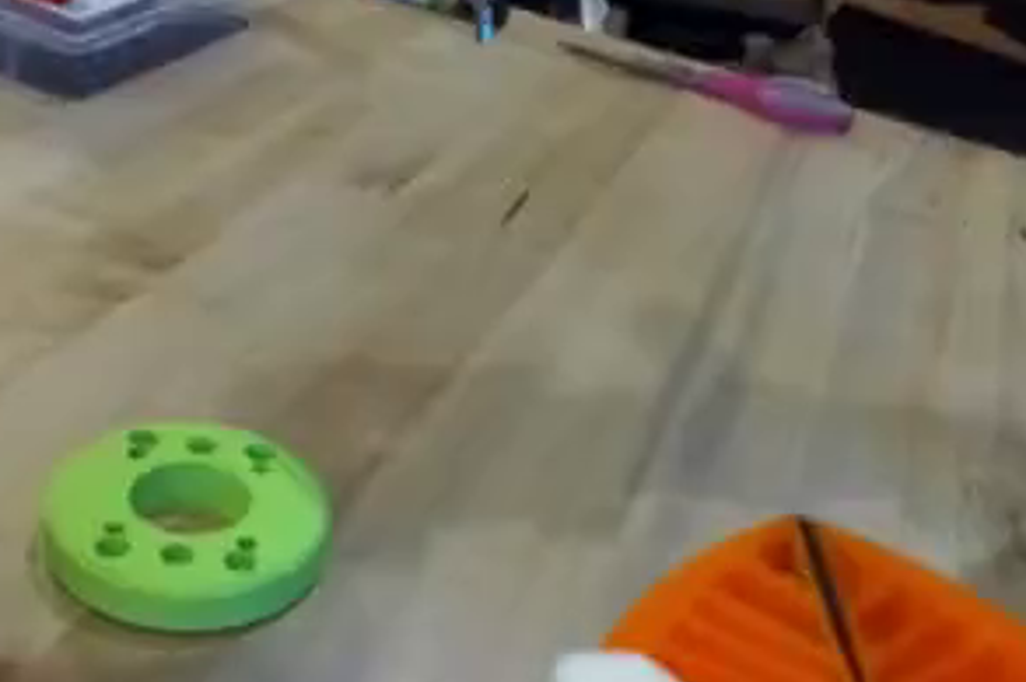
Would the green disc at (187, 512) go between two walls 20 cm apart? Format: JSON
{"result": true}

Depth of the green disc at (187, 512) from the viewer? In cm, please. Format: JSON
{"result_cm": 42.4}

